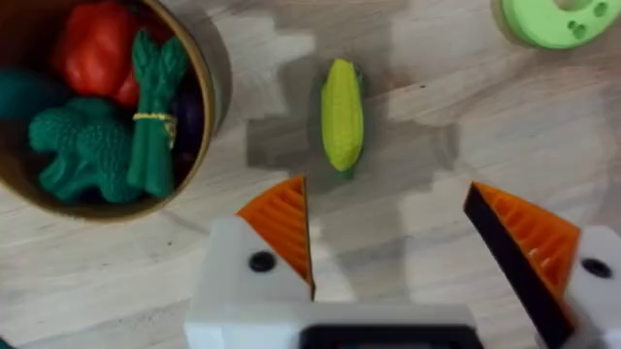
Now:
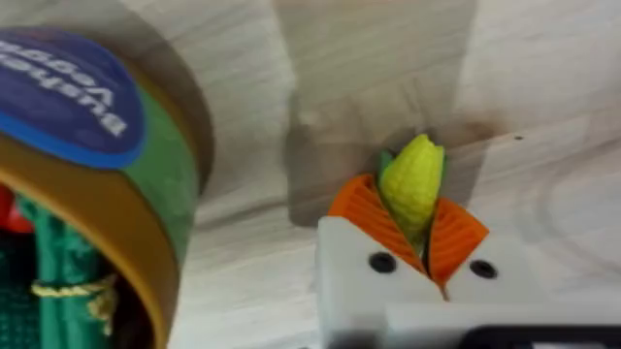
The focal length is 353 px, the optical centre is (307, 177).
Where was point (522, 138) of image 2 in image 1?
[424, 86]
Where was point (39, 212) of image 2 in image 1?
[145, 71]
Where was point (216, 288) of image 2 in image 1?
[222, 212]
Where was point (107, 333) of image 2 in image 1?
[171, 146]
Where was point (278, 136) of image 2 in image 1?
[272, 81]
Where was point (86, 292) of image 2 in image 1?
[164, 117]
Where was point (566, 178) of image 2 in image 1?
[459, 118]
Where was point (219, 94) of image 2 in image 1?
[237, 51]
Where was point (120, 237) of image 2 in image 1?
[197, 58]
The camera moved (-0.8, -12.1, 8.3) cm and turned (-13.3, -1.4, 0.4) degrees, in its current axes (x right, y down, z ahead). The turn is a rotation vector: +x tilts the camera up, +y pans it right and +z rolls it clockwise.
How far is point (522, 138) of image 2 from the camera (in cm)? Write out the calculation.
In image 1: (424, 86)
Lens distortion: small
Corrected for the turn = (424, 86) rotated by (13.3, 1.4, -0.4) degrees = (444, -11)
Parallax in y = -11 - 138 = -149 px
Pixels from centre = -11 - 177 = -188 px
Depth = (focal length × move down - pixels from centre × move ahead) / parallax = (353 × (-12.1) - (-188) × 8.3) / (-149) = (-4271.3 - (-1560.4)) / (-149) = -2710.9 / (-149) = 18.2 cm
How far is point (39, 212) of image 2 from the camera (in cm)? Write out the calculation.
In image 1: (145, 71)
Lens distortion: small
Corrected for the turn = (145, 71) rotated by (13.3, 1.4, -0.4) degrees = (138, -24)
Parallax in y = -24 - 212 = -236 px
Pixels from centre = -24 - 177 = -201 px
Depth = (focal length × move down - pixels from centre × move ahead) / parallax = (353 × (-12.1) - (-201) × 8.3) / (-236) = (-4271.3 - (-1668.3)) / (-236) = -2603 / (-236) = 11.0 cm
